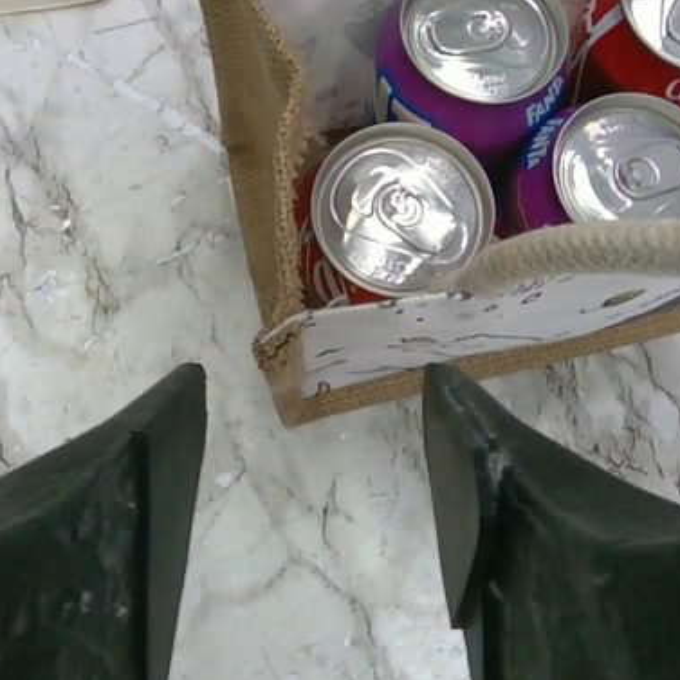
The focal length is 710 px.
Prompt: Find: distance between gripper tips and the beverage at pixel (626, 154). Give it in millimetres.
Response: Approximately 128 millimetres.

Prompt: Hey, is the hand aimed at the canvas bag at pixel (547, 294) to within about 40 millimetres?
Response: Nope.

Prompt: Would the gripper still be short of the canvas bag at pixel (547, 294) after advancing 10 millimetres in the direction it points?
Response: Yep.

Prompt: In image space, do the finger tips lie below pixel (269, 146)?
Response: Yep.

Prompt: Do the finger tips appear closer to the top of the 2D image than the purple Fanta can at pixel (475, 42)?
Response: Nope.

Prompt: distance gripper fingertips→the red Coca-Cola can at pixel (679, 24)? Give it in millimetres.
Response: Approximately 173 millimetres.

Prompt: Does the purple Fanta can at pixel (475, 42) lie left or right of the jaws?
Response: Right.

